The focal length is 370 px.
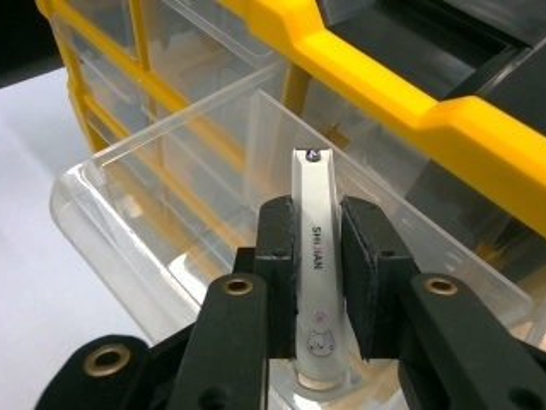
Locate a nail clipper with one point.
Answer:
(314, 257)

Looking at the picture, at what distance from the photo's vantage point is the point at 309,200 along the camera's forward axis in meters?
0.090

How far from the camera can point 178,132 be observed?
123 mm

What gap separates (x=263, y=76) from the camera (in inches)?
5.45

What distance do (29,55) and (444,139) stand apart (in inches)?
60.77

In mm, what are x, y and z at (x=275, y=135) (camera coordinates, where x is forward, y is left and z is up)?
(145, -1, 27)

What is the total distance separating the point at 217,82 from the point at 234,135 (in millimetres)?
65

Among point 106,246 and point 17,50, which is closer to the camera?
point 106,246

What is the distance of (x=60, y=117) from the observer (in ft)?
1.669

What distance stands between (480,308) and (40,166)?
51.1cm

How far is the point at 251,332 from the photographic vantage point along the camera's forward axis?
58mm

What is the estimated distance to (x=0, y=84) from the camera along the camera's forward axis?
4.184 feet

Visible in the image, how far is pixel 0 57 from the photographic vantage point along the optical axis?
1211 millimetres

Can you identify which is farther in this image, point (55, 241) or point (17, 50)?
point (17, 50)

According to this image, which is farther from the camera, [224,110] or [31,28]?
[31,28]

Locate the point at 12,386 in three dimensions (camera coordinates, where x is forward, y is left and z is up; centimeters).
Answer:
(32.1, 22.1, -15.5)

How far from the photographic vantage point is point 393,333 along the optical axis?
0.074 meters
